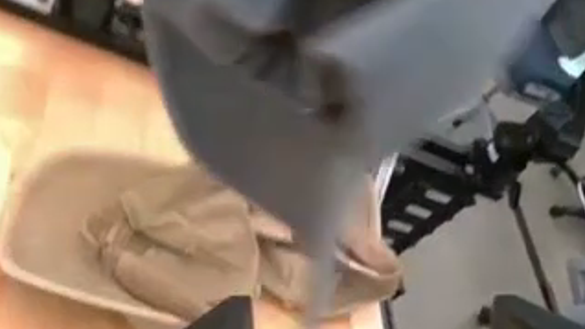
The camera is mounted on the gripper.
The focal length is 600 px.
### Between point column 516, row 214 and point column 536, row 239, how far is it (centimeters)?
Approximately 14.6 cm.

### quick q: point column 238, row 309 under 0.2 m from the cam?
Yes

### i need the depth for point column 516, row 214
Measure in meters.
Looks like 2.695 m.

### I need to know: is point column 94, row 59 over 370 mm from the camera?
Yes

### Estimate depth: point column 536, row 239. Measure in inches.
It's about 104.1 in away.

